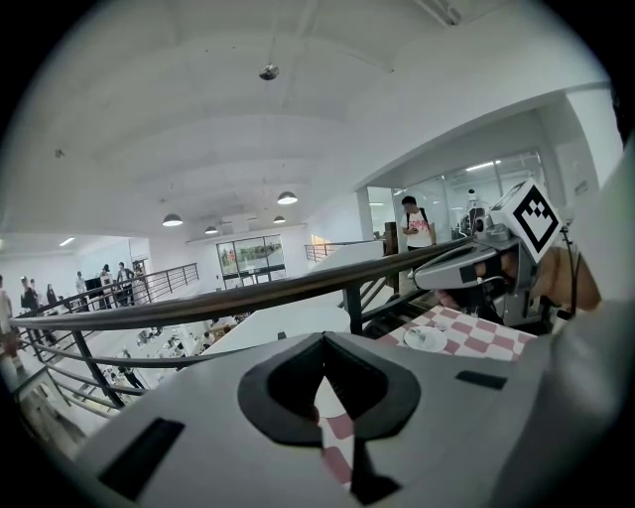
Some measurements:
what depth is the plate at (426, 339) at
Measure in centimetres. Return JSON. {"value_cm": 42.6}
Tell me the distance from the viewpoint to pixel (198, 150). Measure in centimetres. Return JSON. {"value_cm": 233.2}
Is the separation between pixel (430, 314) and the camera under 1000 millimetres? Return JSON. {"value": true}
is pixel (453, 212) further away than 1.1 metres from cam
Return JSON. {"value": true}
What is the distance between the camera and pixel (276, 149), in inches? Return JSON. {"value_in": 120.0}
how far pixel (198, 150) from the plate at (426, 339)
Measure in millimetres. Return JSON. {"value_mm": 4436}
